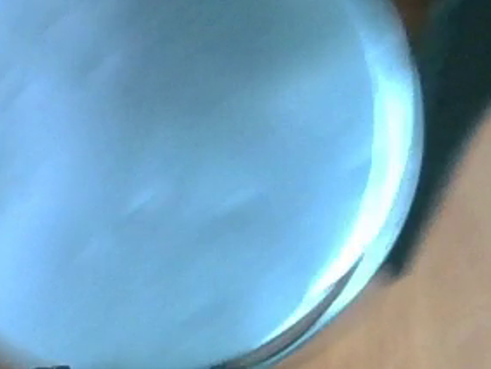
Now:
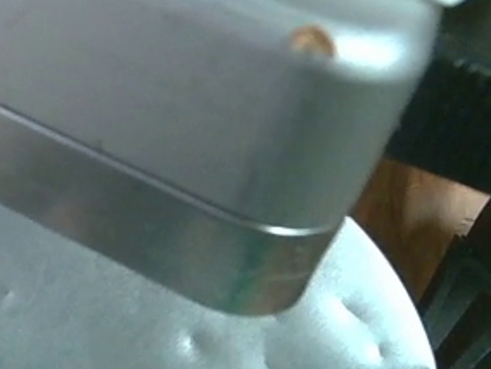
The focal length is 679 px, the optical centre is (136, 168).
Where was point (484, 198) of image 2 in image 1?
out of view
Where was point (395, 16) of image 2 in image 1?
out of view
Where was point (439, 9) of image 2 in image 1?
out of view
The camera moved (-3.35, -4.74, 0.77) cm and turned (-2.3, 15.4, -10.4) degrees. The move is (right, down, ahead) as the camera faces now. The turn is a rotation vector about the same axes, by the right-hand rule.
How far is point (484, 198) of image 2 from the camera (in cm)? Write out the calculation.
Same point in image 1: out of view, so can't triangulate
Depth: about 16.6 cm
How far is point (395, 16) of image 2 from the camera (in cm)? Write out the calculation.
Same point in image 1: out of view, so can't triangulate
Depth: about 4.0 cm
